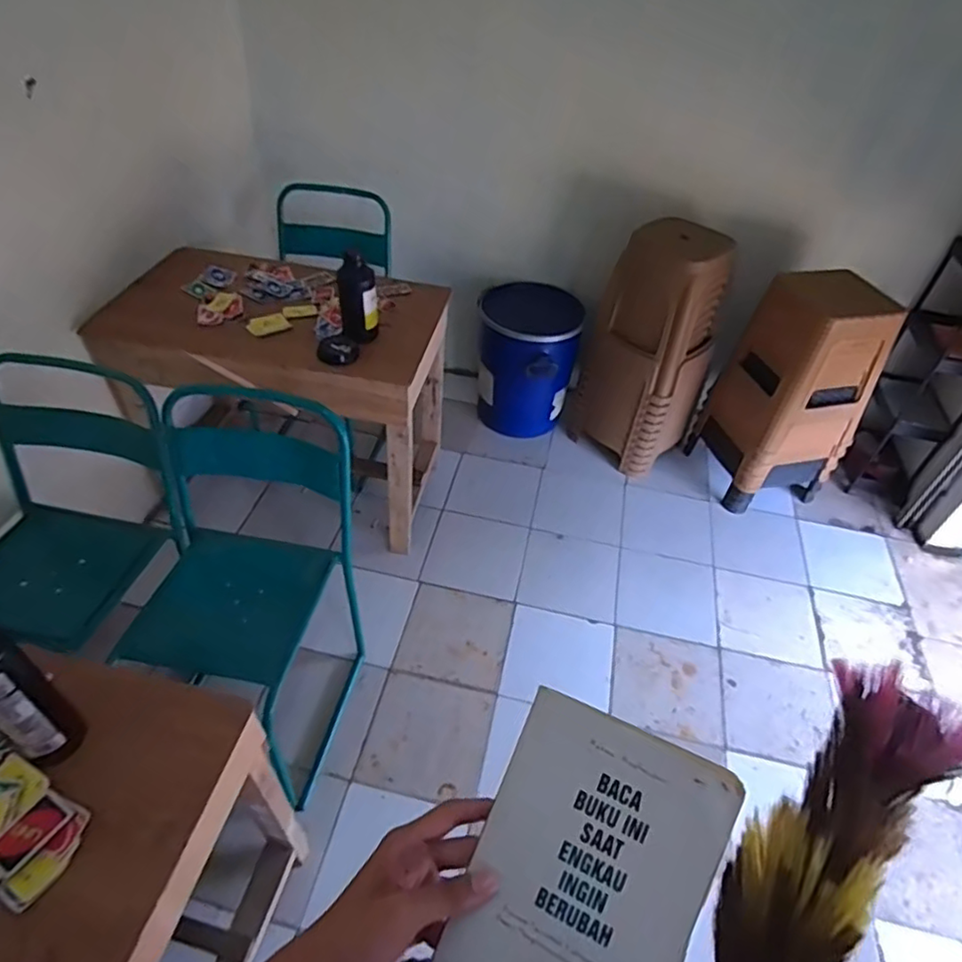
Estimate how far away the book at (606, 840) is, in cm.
39.4
